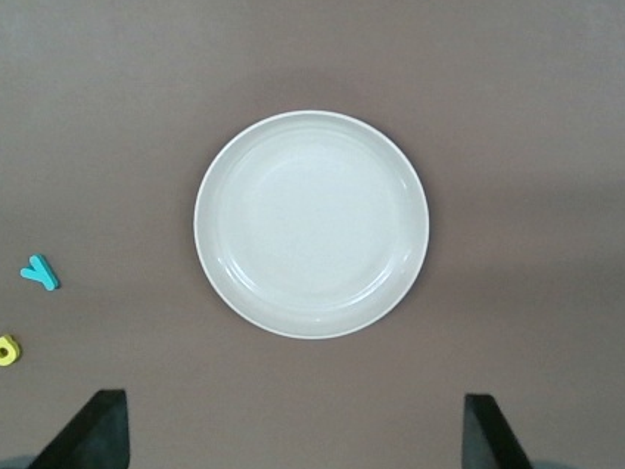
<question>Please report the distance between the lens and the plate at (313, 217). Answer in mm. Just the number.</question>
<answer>500</answer>
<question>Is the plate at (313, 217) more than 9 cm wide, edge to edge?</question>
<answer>Yep.</answer>
